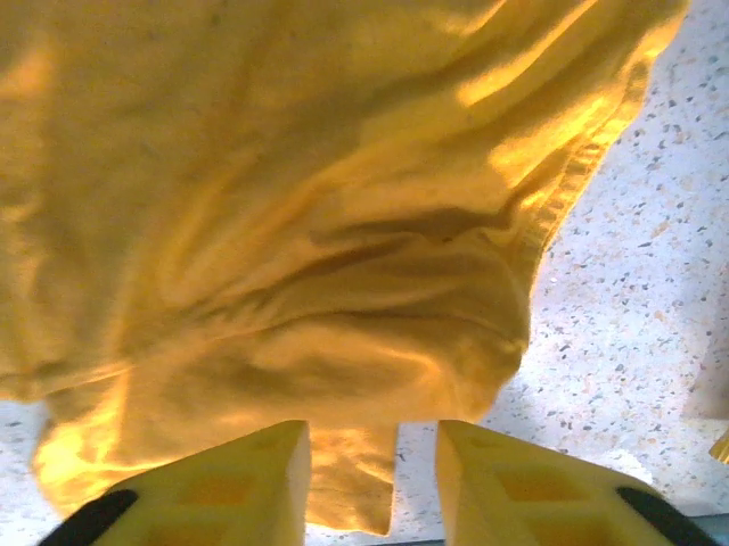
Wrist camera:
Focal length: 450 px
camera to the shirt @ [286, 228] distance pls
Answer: 164 millimetres or so.
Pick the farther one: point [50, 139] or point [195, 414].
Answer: I'd go with point [195, 414].
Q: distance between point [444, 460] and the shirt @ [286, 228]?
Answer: I'd say 104 millimetres.
